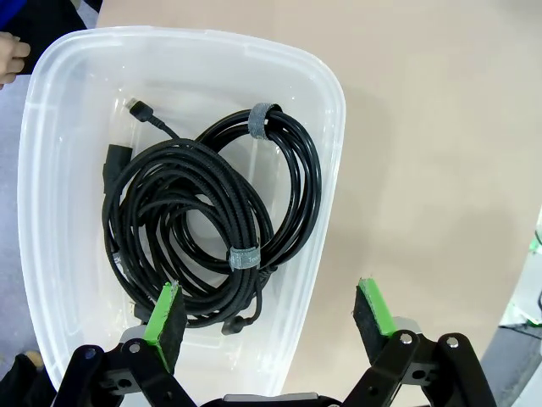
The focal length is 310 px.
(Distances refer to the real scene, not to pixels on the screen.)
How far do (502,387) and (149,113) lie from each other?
9.194 feet

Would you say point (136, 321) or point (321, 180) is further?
point (136, 321)

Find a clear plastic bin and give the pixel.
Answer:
(329, 144)

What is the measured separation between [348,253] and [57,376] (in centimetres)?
32.1

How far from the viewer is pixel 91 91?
21.4cm

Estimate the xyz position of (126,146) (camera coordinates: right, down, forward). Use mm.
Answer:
(-132, -58, 259)

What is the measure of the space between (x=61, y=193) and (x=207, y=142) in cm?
12.9

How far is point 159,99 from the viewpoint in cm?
25.2

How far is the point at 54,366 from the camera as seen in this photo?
0.208m

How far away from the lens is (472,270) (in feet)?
1.095

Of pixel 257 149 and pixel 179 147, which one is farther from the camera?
pixel 257 149

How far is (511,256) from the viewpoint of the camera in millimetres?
335

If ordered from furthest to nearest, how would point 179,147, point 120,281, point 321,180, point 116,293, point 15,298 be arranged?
point 15,298 > point 116,293 > point 120,281 > point 179,147 > point 321,180

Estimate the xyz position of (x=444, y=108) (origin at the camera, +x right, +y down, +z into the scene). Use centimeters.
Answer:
(18.6, -10.7, 28.0)

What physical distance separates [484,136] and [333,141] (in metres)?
0.249

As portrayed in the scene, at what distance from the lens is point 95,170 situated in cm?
25.3

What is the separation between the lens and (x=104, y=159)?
255 millimetres

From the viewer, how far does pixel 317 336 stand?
33.7cm
